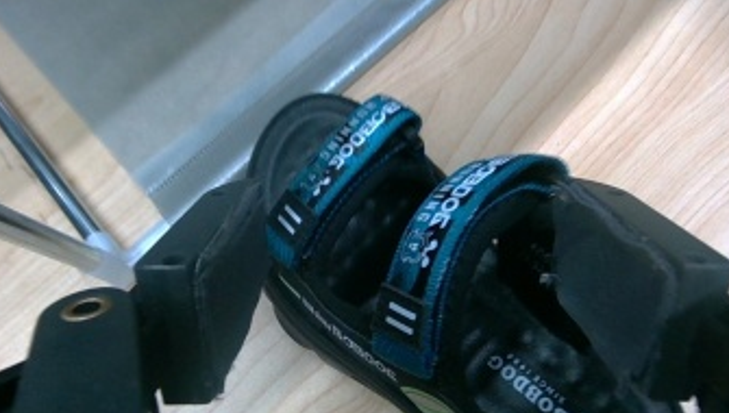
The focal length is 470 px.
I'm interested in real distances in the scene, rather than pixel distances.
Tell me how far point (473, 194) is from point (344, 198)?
2.05 inches

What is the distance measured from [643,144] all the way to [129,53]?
26.2cm

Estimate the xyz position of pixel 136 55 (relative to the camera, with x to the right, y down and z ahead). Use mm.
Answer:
(-122, -81, 260)

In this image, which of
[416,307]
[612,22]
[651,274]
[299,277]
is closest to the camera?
[651,274]

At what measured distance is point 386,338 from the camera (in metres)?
0.11

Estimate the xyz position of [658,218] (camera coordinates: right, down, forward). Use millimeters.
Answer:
(53, 2, 83)

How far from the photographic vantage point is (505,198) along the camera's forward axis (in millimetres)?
112

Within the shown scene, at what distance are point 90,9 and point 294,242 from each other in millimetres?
223

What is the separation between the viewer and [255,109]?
23.7 centimetres

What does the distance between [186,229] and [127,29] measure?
0.23 meters

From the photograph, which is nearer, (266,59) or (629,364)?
(629,364)

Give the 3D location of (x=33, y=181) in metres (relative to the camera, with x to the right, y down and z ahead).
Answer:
(-0.164, -0.012, 0.239)

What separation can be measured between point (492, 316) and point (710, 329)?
6.1cm

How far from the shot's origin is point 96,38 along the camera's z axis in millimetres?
268

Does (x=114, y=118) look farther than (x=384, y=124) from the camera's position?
Yes

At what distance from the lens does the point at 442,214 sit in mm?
110

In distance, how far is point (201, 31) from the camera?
26.0 centimetres

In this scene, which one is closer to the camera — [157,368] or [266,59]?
[157,368]

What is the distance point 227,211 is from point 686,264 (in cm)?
7.8

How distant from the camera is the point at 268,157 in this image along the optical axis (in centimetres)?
18.3

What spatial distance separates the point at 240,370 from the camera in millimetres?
191

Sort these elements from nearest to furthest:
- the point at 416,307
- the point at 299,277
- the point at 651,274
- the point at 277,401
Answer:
1. the point at 651,274
2. the point at 416,307
3. the point at 299,277
4. the point at 277,401

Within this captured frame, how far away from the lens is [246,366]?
0.19 metres
